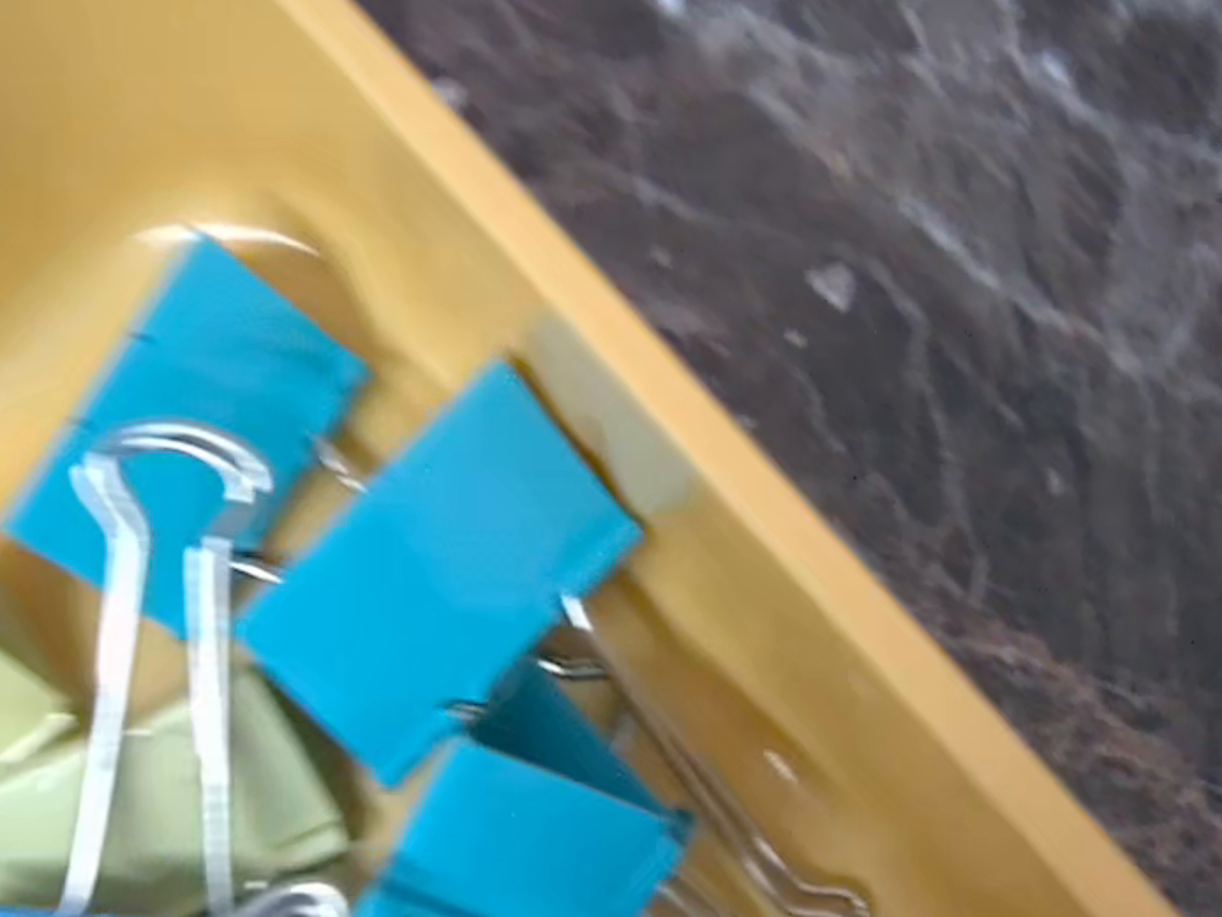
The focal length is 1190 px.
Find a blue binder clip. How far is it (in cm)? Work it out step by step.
Location: (485, 526)
Opposite edges: (361, 495), (526, 652)
Span in pixels = sqrt((526 - 361)^2 + (652 - 495)^2) = 228 px
Actual span: about 2.9 cm
Distance = focal length * actual span / span in pixels = 1190 * 2.9 / 228 = 15.1 cm
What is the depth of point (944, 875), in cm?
16.3
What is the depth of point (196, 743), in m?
0.17
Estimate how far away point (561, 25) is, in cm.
19.5
